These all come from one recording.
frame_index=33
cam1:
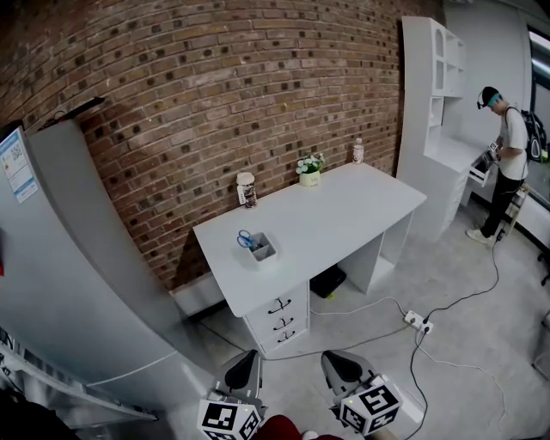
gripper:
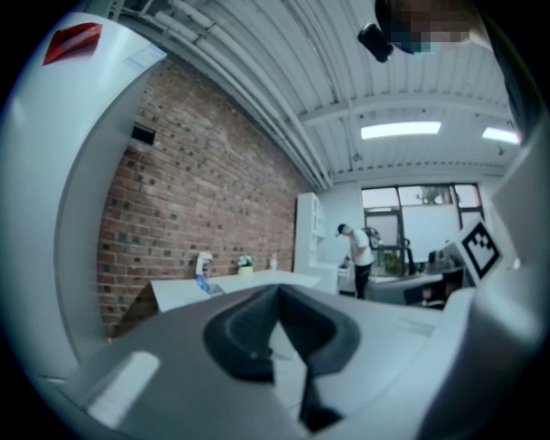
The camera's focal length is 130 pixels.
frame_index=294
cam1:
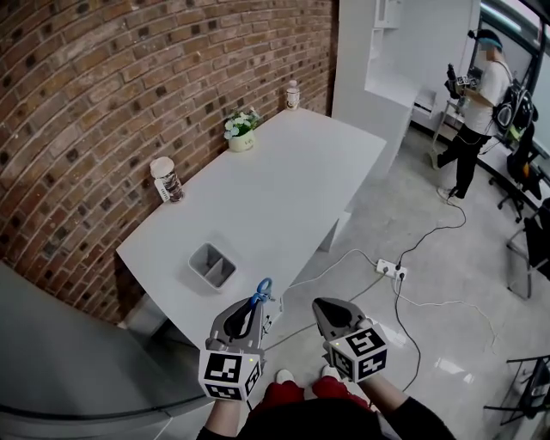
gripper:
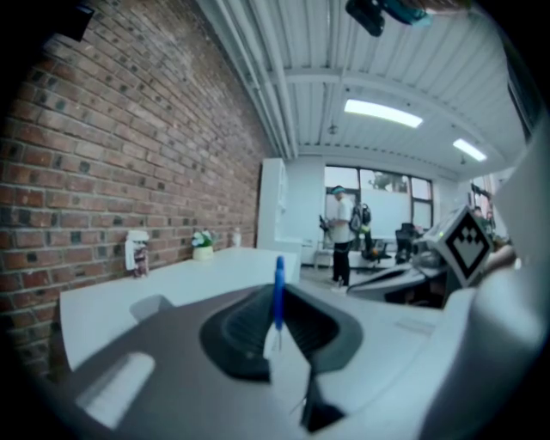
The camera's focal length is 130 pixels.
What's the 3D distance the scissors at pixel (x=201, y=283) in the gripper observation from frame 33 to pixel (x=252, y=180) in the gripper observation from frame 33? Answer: Around 1.07 m
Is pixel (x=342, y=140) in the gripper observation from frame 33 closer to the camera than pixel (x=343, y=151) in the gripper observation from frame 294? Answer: Yep
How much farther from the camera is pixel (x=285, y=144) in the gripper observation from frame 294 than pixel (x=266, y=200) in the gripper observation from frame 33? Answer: 0.69 m
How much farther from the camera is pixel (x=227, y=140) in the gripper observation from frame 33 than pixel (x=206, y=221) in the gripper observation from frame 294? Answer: 0.19 m
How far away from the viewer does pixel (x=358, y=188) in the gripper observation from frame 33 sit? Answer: Around 2.65 m
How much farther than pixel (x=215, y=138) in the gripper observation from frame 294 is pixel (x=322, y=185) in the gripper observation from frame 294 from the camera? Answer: Around 1.89 m
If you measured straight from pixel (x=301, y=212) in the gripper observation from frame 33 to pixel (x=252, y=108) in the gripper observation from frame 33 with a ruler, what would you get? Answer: Around 1.59 m
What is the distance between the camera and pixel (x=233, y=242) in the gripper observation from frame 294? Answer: Around 1.12 m
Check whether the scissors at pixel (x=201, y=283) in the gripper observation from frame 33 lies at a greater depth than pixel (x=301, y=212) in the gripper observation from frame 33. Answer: Nope
